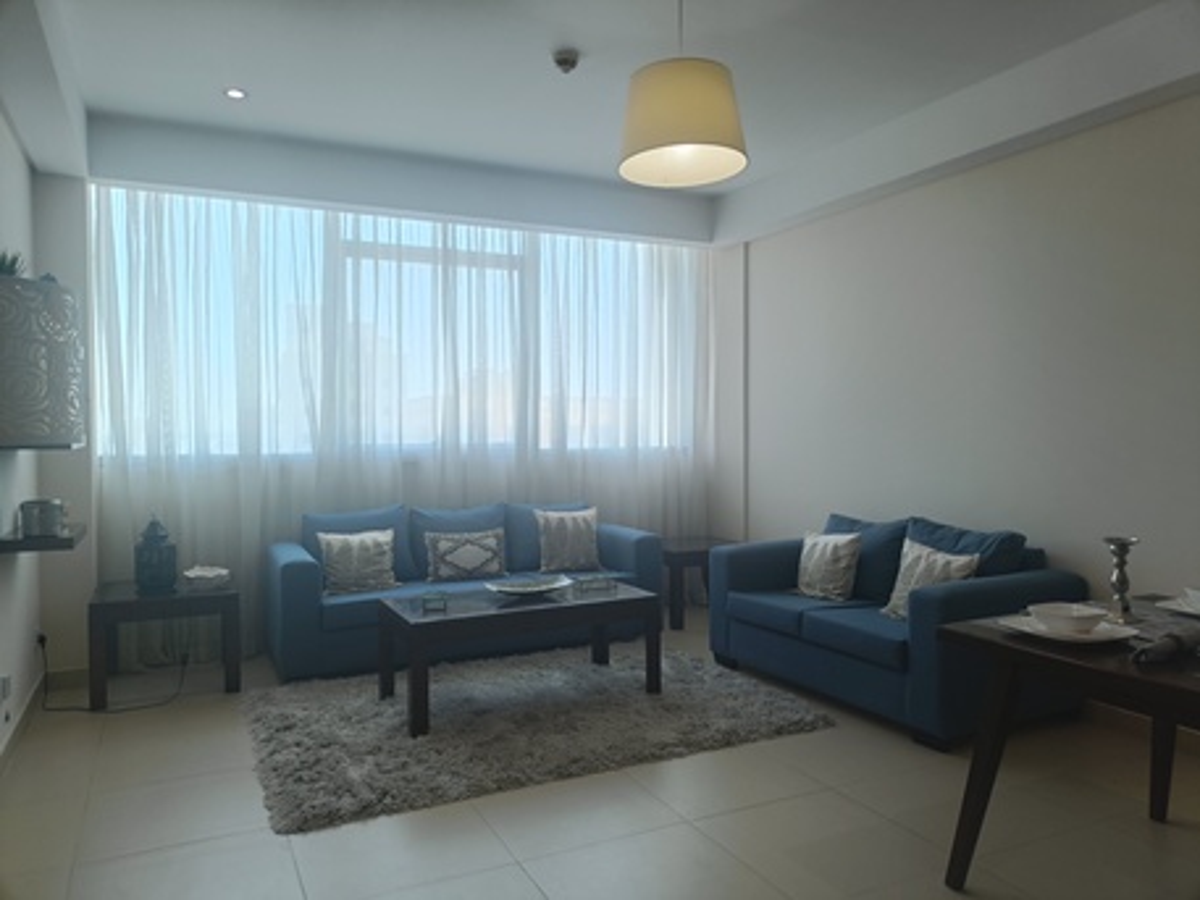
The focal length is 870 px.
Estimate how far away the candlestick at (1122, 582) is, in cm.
257.9
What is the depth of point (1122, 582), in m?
2.525
